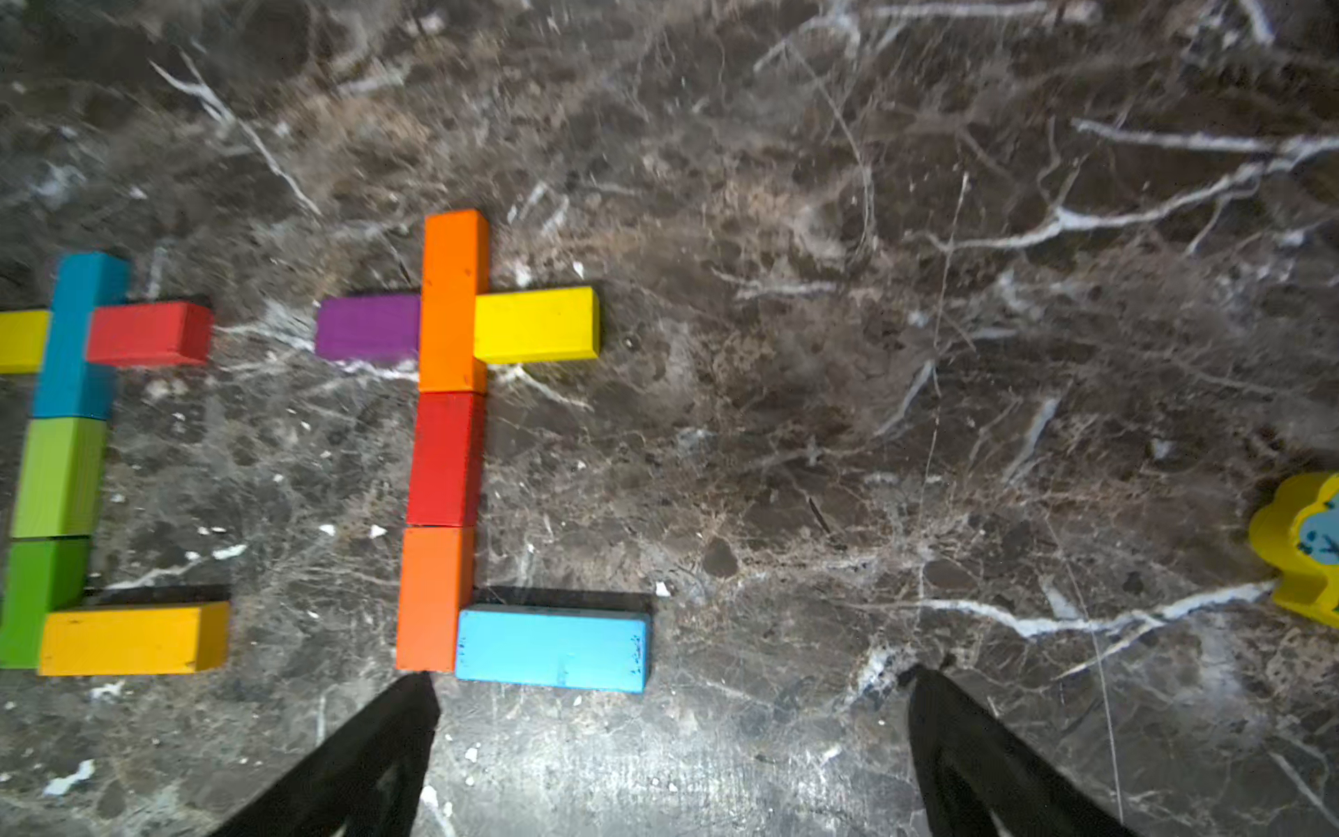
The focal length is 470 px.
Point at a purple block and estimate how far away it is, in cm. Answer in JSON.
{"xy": [367, 326], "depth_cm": 24.1}
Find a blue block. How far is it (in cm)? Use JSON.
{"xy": [550, 649], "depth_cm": 20.8}
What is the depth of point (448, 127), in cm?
26.8
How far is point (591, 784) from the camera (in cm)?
21.2
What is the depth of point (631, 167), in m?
0.250
